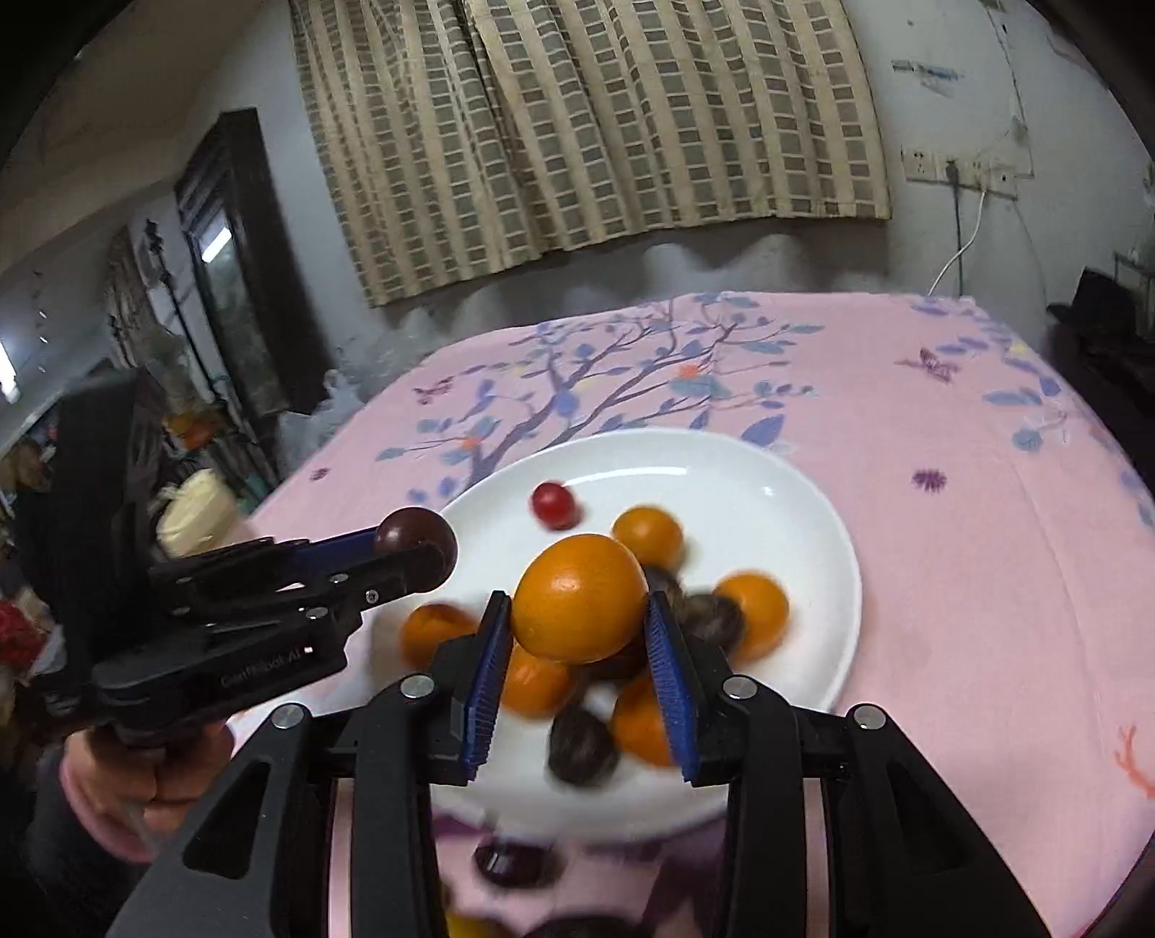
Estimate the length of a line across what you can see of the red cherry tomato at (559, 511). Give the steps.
True span ~ 3.4 cm
Endpoints: (538, 485), (571, 527)
Apparent span = sqrt((571 - 538)**2 + (527 - 485)**2) = 53 px
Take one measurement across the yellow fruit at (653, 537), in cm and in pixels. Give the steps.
True span ~ 3.9 cm
Endpoints: (627, 510), (679, 563)
Apparent span = sqrt((679 - 627)**2 + (563 - 510)**2) = 74 px
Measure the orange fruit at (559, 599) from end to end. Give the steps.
True span ~ 3.6 cm
Endpoints: (513, 599), (645, 599)
Apparent span = 645 - 513 = 132 px
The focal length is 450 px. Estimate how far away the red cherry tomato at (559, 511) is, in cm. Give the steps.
Distance = focal length * true span / apparent span = 450 * 3.4 / 53 = 28.9 cm
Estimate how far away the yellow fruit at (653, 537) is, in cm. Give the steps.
Distance = focal length * true span / apparent span = 450 * 3.9 / 74 = 23.7 cm
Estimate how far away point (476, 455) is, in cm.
41.0
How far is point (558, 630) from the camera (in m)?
0.109
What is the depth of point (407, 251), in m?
1.026
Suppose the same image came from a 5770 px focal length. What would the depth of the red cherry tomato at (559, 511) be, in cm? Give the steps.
Distance = focal length * true span / apparent span = 5770 * 3.4 / 53 = 370.2 cm
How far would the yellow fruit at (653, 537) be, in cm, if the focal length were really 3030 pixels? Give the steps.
Distance = focal length * true span / apparent span = 3030 * 3.9 / 74 = 159.7 cm
